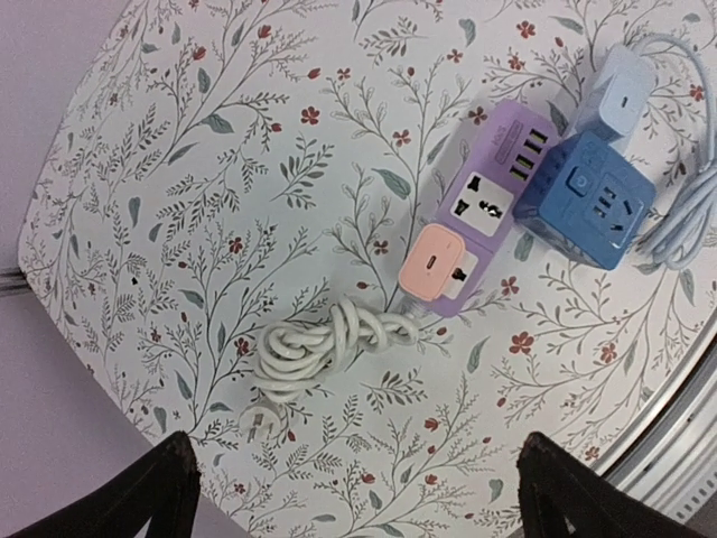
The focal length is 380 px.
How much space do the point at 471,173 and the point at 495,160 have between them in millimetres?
19

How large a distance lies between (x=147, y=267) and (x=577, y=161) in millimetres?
378

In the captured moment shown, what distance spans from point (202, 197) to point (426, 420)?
27.7 cm

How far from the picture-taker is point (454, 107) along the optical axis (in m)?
0.274

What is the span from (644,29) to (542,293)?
0.259m

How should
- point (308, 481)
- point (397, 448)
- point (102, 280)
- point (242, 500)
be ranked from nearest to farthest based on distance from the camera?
point (397, 448), point (308, 481), point (242, 500), point (102, 280)

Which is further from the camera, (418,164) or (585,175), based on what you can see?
(418,164)

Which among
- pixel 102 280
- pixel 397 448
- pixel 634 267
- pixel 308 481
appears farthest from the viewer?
pixel 102 280

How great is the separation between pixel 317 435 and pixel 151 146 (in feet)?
1.067

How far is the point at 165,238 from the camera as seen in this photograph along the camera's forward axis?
1.121 feet

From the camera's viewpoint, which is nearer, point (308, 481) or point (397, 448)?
point (397, 448)

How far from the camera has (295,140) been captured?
0.305 m

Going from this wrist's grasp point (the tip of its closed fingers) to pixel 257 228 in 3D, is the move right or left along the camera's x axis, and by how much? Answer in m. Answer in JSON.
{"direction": "left", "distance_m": 0.084}

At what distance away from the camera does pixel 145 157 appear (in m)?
0.344

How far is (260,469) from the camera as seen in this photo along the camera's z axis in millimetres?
334

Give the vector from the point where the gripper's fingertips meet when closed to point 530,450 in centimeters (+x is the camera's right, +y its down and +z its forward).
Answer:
(4.7, -0.2, -0.4)

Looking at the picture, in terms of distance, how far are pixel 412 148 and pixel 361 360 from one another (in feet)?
0.566

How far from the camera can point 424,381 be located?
29.2 cm

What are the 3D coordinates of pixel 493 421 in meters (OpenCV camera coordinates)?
(0.112, 0.129, 0.280)

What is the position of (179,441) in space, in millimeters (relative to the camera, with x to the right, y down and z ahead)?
(-46, 46, 86)

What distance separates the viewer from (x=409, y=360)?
0.965 feet

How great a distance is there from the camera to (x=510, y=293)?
273 millimetres

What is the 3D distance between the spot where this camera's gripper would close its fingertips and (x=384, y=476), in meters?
0.254

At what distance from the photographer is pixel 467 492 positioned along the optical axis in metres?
0.288

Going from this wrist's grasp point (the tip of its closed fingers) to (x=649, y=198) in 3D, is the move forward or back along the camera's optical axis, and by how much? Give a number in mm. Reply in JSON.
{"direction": "forward", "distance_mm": 77}

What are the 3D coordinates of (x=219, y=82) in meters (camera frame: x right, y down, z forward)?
(-0.130, -0.172, 0.319)

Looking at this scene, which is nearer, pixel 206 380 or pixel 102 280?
pixel 206 380
